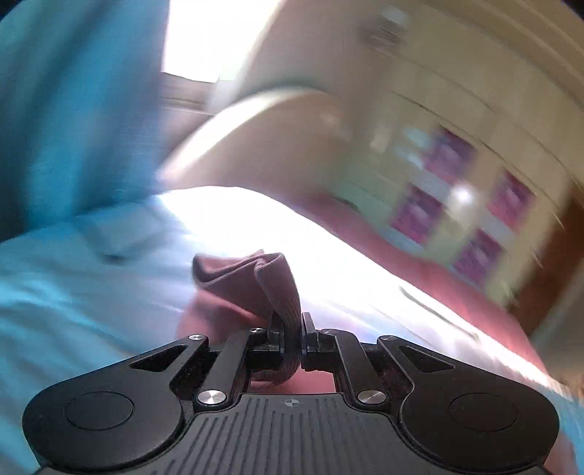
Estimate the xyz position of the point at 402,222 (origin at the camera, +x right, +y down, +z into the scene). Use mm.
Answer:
(952, -293, 2251)

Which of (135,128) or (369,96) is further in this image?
(369,96)

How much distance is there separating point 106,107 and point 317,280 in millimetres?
365

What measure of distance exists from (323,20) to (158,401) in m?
1.144

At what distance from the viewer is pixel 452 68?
167.3 cm

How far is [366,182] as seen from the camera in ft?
7.357

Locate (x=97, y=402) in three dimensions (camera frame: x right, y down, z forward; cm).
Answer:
(-5.0, 3.7, 5.0)

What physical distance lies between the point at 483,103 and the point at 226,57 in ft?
7.488

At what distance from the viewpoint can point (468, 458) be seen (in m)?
0.036

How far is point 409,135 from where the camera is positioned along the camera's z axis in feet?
6.614

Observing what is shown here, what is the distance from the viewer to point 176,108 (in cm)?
51.6

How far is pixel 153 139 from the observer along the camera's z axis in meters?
0.327

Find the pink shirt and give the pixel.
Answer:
(256, 285)

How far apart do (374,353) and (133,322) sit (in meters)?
0.168

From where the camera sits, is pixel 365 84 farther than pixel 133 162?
Yes

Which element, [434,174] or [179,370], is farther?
[434,174]

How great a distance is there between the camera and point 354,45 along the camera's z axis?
102.7 centimetres

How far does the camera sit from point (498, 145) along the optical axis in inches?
69.32
